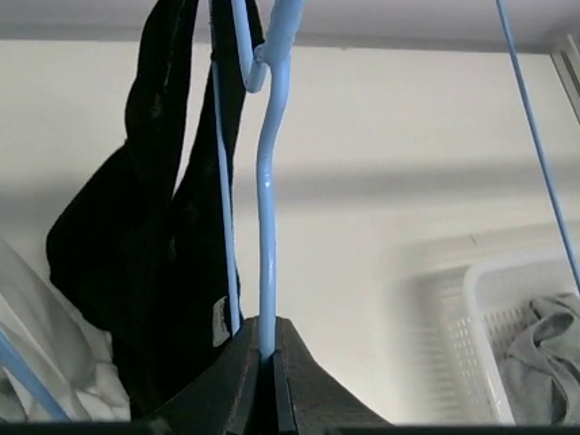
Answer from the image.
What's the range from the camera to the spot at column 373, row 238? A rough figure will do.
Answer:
It's about 63 cm away.
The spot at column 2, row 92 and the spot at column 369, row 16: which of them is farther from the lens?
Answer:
The spot at column 369, row 16 is farther.
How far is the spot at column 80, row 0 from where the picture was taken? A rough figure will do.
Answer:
About 61 cm.
